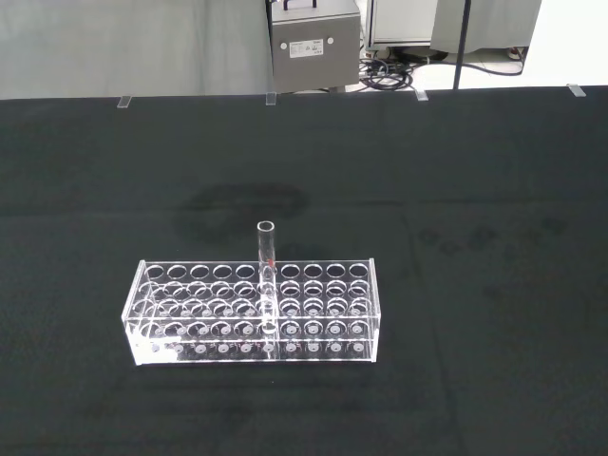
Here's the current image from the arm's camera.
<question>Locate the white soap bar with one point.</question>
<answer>No white soap bar in this image.</answer>
<question>Tell me the distance from the viewpoint to the spot at (235, 124). In cm, please.</question>
<answer>97.4</answer>
<question>Need depth of the tube from the camera. In cm, please.</question>
<answer>57.0</answer>
<question>what depth is the rack at (252, 314) at
In cm, please.</question>
<answer>59.8</answer>
<question>Point to a grey box, then give the depth in cm.</question>
<answer>(313, 43), 191.2 cm</answer>
